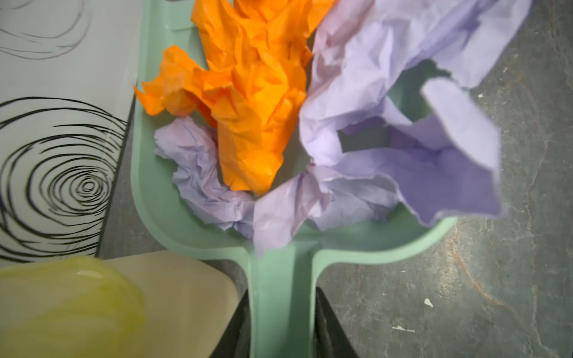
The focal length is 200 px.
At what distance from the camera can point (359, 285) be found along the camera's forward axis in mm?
273

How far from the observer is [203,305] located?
0.240 metres

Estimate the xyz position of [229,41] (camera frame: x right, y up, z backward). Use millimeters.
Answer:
(-28, 66, -101)

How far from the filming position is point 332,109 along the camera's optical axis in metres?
0.078

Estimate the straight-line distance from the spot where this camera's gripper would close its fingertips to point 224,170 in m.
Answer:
0.066

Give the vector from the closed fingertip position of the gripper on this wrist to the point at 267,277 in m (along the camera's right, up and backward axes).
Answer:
(-0.006, 0.016, 0.017)

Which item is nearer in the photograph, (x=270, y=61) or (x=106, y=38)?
(x=270, y=61)

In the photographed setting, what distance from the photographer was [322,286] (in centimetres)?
28.6

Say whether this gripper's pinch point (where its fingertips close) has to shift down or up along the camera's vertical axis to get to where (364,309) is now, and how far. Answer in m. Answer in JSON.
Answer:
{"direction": "down", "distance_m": 0.109}

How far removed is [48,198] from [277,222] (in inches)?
20.04

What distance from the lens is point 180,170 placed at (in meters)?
0.113

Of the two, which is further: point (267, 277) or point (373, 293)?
point (373, 293)

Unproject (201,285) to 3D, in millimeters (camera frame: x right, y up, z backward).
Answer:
(-107, -126, -259)

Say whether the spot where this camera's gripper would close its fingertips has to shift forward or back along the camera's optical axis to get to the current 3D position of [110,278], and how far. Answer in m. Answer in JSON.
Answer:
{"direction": "forward", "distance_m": 0.083}

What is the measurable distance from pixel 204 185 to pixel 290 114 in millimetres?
61

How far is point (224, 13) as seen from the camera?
103mm

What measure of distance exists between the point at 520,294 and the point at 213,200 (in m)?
0.348

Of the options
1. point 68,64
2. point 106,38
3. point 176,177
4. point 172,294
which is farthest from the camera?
point 106,38

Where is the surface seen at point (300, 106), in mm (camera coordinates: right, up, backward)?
(7, 30, -86)

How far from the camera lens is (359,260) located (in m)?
0.071

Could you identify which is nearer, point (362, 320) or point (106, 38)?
point (362, 320)

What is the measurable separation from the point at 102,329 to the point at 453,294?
0.353 m

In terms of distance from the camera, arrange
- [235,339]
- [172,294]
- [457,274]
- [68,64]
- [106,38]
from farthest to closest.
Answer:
[106,38], [68,64], [457,274], [172,294], [235,339]

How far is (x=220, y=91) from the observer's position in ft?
0.272

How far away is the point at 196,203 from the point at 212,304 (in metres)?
0.200

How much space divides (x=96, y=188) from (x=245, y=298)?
1.686 feet

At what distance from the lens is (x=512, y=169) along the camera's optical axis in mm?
242
